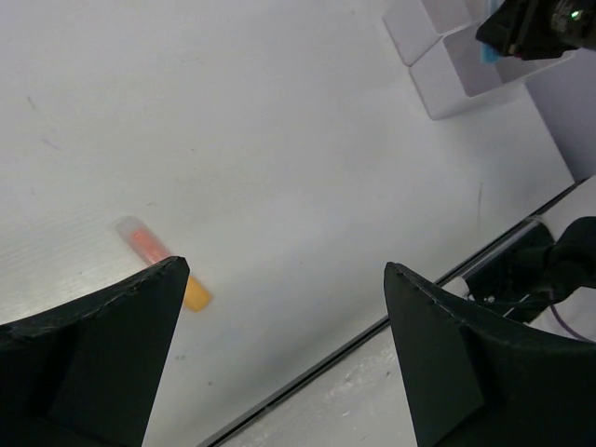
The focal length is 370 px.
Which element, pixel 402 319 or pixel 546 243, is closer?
pixel 402 319

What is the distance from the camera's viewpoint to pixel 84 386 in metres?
0.081

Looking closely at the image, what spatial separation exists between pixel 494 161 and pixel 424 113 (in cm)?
14.8

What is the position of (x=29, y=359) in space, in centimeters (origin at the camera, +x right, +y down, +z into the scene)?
(-4.8, 2.4, 6.4)

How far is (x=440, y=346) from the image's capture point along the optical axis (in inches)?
3.57

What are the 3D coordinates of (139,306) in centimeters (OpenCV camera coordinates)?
(-4.7, 2.4, 10.8)

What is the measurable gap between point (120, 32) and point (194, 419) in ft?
1.396

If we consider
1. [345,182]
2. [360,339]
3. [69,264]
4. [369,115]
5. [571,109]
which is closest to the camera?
[69,264]

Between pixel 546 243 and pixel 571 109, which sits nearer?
pixel 546 243

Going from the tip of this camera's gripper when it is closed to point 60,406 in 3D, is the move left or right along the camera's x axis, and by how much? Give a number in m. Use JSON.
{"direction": "left", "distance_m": 0.042}

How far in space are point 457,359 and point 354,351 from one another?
372 millimetres

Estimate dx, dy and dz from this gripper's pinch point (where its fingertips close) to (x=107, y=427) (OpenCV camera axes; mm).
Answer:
(-42, 34, -58)

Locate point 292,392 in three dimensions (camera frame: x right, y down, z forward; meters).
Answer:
(-0.006, 0.181, 0.398)

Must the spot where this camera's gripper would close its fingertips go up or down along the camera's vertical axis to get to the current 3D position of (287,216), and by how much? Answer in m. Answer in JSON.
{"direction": "up", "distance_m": 0.029}

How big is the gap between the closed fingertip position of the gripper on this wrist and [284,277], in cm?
27.5

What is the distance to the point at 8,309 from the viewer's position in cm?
32.3

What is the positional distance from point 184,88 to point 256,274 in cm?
23.0

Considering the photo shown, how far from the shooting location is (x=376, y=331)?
451 mm

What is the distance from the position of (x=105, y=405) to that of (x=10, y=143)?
1.205 feet

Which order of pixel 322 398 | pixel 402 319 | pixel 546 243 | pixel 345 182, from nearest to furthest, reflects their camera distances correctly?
pixel 402 319, pixel 322 398, pixel 345 182, pixel 546 243

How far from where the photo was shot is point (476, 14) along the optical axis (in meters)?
0.528

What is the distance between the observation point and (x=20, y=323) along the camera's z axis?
0.264 feet

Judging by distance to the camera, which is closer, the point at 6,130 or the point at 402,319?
the point at 402,319

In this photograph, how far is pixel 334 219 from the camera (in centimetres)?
46.0

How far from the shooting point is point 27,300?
329 mm

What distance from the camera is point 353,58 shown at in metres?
0.522

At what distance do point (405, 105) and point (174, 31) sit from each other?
0.329 meters
